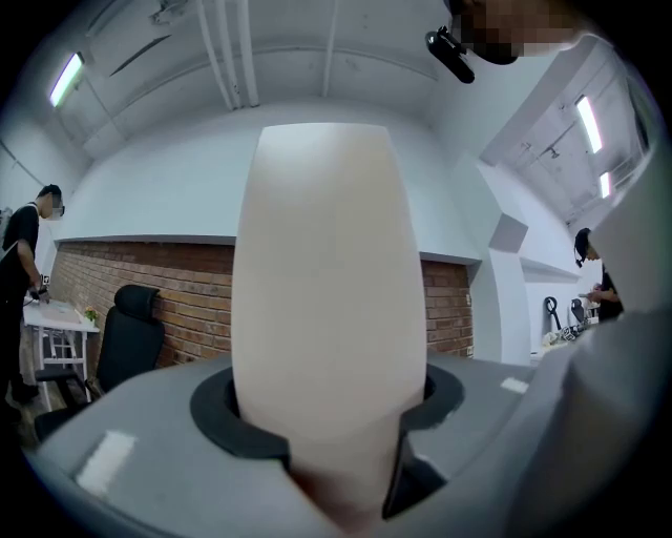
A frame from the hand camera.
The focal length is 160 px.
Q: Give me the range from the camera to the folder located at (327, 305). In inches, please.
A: Somewhere near 2.4 inches.
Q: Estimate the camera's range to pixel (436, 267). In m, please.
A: 0.831 meters, roughly.
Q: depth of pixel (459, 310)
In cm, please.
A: About 76.7 centimeters.
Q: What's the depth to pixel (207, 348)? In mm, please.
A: That's 563 millimeters.
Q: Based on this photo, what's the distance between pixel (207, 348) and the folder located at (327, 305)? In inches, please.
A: Around 33.4 inches, point to point.
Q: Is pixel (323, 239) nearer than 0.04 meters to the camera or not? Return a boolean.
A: false
